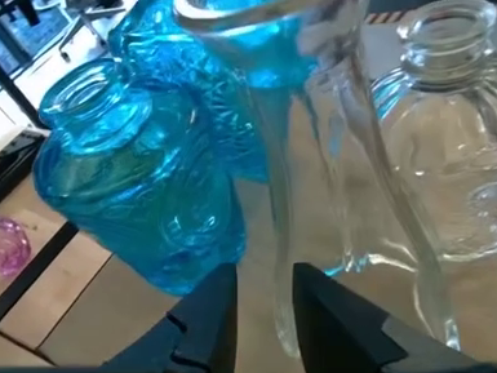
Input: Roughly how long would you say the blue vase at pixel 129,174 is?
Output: The estimated length of the blue vase at pixel 129,174 is 4.0 in.
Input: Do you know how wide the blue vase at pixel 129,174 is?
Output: Measured across, the blue vase at pixel 129,174 comes to 2.4 in.
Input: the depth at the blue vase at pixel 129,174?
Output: Measured from the camera, the blue vase at pixel 129,174 is 5.4 in away.
